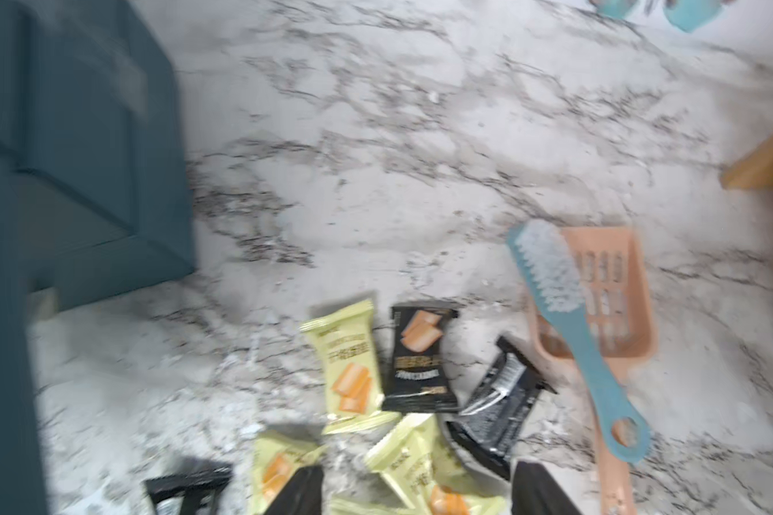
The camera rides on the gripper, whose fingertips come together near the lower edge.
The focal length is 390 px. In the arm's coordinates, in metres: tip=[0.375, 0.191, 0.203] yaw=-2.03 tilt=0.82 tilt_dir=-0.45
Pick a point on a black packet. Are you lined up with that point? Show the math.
Black packet: pixel (484, 429)
Where the gripper would land if lowered vertically: (410, 450)
Error right in the image ≈ 0.050 m
Error up in the image ≈ 0.012 m
Image right, in the arm's axes = (cos(yaw), sin(yaw)) = (cos(-2.03), sin(-2.03)) = (-0.443, -0.896)
Image up, in the arm's axes = (-sin(yaw), cos(yaw)) = (0.896, -0.443)
Move = error right * image right + error up * image up = 0.050 * (-0.443, -0.896) + 0.012 * (0.896, -0.443) = (-0.011, -0.050) m
New position = tip + move = (0.375, 0.191) + (-0.011, -0.050) = (0.364, 0.141) m
Distance to move = sqrt((-0.011)^2 + (-0.050)^2) = 0.051 m
Lined up (within 0.02 m)? 0.051 >= 0.02, so no
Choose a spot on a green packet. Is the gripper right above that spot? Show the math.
Green packet: pixel (415, 461)
Where the gripper would land if lowered vertically: (410, 450)
Error right in the image ≈ 0.003 m
Error up in the image ≈ -0.006 m
Image right, in the arm's axes = (cos(yaw), sin(yaw)) = (cos(-2.03), sin(-2.03)) = (-0.443, -0.896)
Image up, in the arm's axes = (-sin(yaw), cos(yaw)) = (0.896, -0.443)
Move = error right * image right + error up * image up = 0.003 * (-0.443, -0.896) + (-0.006) * (0.896, -0.443) = (-0.007, 0.000) m
New position = tip + move = (0.375, 0.191) + (-0.007, 0.000) = (0.368, 0.191) m
Distance to move = sqrt((-0.007)^2 + 0.000^2) = 0.007 m
Lined up (within 0.02 m)? 0.007 < 0.02, so yes
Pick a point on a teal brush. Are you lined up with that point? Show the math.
Teal brush: pixel (538, 245)
Where the gripper would land if lowered vertically: (410, 450)
Error right in the image ≈ 0.092 m
Error up in the image ≈ 0.130 m
Image right, in the arm's axes = (cos(yaw), sin(yaw)) = (cos(-2.03), sin(-2.03)) = (-0.443, -0.896)
Image up, in the arm's axes = (-sin(yaw), cos(yaw)) = (0.896, -0.443)
Move = error right * image right + error up * image up = 0.092 * (-0.443, -0.896) + 0.130 * (0.896, -0.443) = (0.076, -0.140) m
New position = tip + move = (0.375, 0.191) + (0.076, -0.140) = (0.451, 0.051) m
Distance to move = sqrt(0.076^2 + (-0.140)^2) = 0.159 m
Lined up (within 0.02 m)? 0.159 >= 0.02, so no
